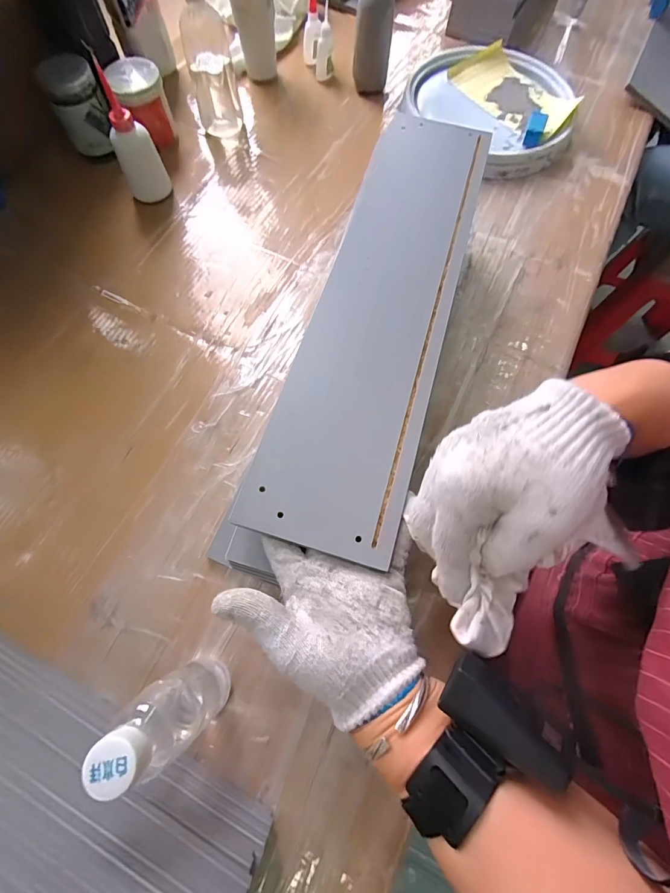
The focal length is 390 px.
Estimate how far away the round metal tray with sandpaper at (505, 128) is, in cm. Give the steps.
Endpoints: (434, 55), (559, 155)
Actual span ≈ 28.9 cm
Span in the image = √((559 − 434)² + (155 − 55)²) = 160 px
Depth = focal length × actual span / span in the image = 390 × 28.9 / 160 = 70.4 cm
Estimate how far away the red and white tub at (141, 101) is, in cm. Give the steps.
Endpoints: (120, 59), (171, 144)
Actual span ≈ 16.4 cm
Span in the image = √((171 − 120)² + (144 − 59)²) = 99 px
Depth = focal length × actual span / span in the image = 390 × 16.4 / 99 = 64.6 cm
